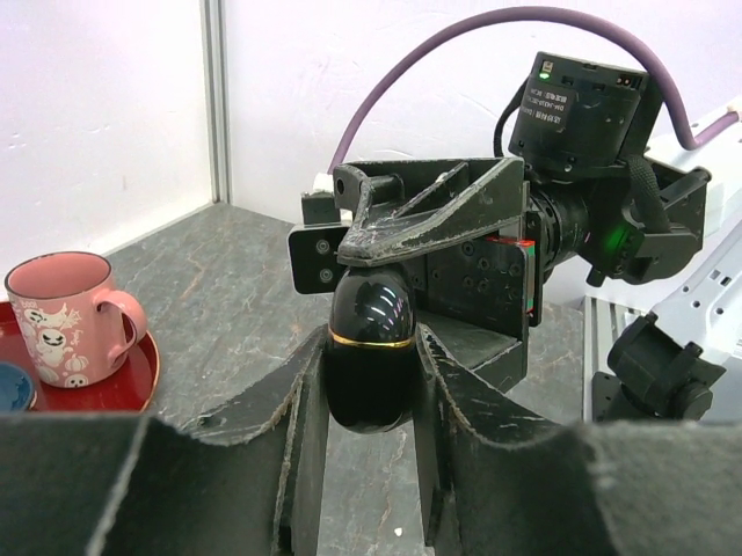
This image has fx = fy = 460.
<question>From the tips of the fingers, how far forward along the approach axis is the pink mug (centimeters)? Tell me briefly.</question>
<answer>16.5 cm along the approach axis.</answer>
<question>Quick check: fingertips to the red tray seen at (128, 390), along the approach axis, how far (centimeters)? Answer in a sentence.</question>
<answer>That'd be 13.1 cm.</answer>
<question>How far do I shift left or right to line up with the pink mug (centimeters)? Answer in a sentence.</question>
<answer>It's 28.1 cm to the left.</answer>
